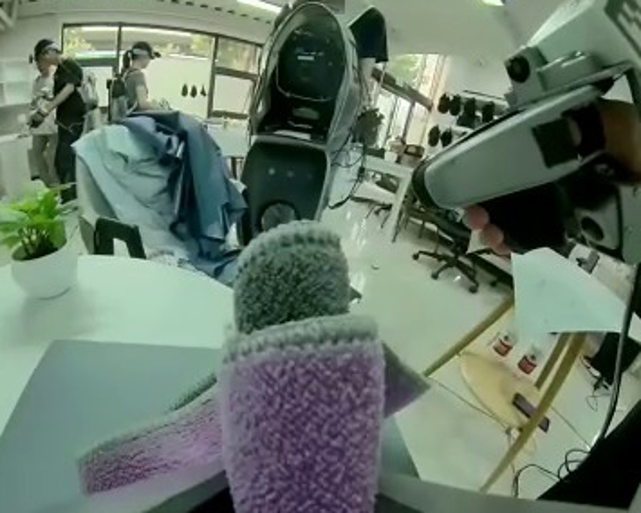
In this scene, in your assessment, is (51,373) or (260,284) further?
(51,373)

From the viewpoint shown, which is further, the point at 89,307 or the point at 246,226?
the point at 246,226

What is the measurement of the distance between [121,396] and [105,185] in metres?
0.716

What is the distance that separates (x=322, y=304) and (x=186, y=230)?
79.2 centimetres

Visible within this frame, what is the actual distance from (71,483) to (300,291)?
0.411 ft

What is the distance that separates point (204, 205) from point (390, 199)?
154.8cm

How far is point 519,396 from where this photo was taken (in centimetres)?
77.5

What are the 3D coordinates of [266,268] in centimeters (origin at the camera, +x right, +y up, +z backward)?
(-1.2, -0.2, -6.2)

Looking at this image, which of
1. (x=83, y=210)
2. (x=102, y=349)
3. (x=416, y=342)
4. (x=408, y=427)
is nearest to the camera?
(x=102, y=349)

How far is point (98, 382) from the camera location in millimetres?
107

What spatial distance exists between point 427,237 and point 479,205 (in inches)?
142.28

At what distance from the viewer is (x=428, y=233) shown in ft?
12.301

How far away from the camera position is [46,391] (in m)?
0.088

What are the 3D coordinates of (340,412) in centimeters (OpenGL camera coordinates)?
(0.5, -3.3, -5.3)

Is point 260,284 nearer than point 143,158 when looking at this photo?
Yes

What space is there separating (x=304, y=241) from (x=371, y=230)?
10.430 feet

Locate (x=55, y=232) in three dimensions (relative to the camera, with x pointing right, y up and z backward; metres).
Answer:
(-0.213, 0.034, -0.166)

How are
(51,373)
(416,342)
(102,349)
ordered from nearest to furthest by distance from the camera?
(51,373) < (102,349) < (416,342)

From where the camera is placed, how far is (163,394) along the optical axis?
114 mm

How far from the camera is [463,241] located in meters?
2.278

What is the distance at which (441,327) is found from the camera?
5.359 ft

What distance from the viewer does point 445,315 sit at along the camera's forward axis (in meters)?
1.795

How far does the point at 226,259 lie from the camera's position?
28.92 inches
